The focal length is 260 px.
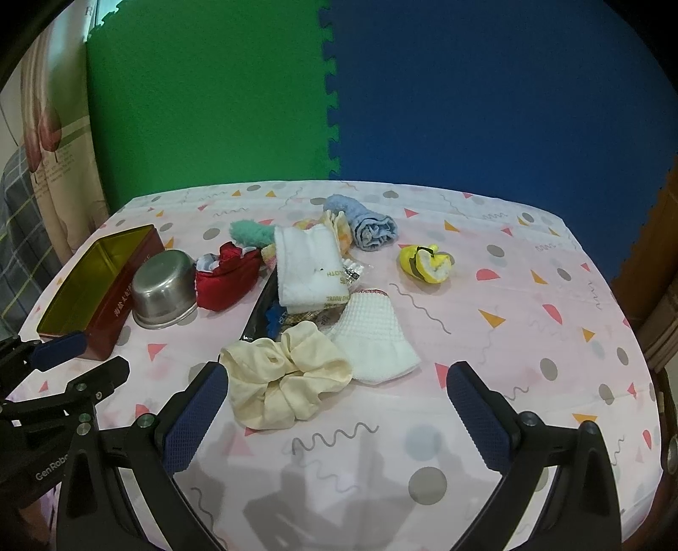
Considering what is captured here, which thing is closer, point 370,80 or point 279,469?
point 279,469

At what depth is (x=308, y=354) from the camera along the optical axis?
0.192 meters

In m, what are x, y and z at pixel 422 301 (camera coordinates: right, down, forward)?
(0.096, 0.015, 0.284)

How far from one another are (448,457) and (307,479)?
111 millimetres

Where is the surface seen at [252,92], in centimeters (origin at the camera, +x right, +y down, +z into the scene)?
(-18.1, -41.4, 41.9)

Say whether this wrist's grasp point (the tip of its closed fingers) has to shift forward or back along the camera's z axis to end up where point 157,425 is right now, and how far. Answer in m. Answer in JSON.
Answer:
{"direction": "back", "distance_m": 0.070}

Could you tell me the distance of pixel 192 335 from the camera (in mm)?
253

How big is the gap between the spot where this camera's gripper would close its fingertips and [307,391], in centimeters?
7.4

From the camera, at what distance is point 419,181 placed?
19.79 inches

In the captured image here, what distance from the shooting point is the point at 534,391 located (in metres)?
0.190

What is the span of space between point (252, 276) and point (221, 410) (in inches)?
6.14

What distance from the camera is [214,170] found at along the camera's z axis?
1.786ft

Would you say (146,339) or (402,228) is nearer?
(146,339)

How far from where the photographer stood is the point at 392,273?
1.041 feet

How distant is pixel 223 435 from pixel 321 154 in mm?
527

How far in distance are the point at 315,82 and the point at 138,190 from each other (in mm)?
616

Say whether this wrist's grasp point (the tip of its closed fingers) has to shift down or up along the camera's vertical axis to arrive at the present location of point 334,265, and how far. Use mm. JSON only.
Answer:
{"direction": "up", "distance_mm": 57}

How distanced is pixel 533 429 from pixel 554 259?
44.2 cm

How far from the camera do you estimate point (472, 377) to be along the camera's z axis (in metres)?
0.085

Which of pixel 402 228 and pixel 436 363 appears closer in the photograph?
pixel 436 363

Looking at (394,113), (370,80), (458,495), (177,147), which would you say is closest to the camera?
(458,495)

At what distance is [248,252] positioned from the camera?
291 millimetres

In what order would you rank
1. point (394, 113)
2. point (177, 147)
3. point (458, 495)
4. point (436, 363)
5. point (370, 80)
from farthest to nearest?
1. point (177, 147)
2. point (394, 113)
3. point (370, 80)
4. point (436, 363)
5. point (458, 495)

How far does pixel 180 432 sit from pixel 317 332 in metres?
0.147

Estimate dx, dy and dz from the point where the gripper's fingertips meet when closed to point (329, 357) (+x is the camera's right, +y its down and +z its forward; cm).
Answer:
(-0.7, 1.7, 6.7)

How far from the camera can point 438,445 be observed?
170mm

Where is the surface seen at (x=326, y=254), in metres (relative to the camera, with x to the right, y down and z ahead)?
(-0.011, -0.031, 0.246)
